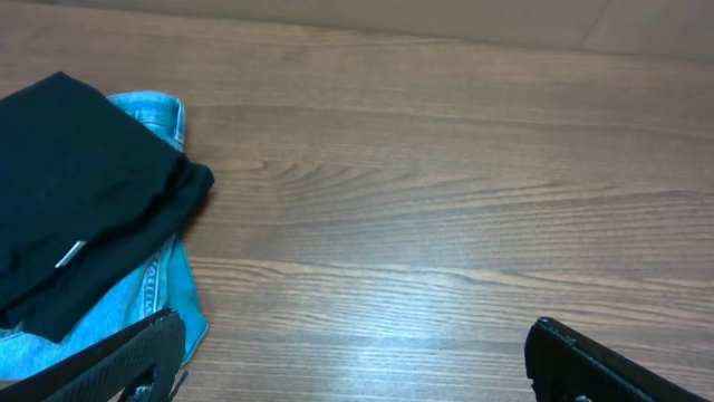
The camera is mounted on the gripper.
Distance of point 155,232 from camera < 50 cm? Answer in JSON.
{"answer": true}
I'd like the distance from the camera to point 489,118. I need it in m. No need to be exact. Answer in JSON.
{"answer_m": 0.49}
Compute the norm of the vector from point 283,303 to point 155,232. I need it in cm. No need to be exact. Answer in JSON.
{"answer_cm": 13}
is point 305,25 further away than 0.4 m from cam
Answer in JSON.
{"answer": true}
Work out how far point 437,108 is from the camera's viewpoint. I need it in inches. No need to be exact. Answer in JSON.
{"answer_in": 19}
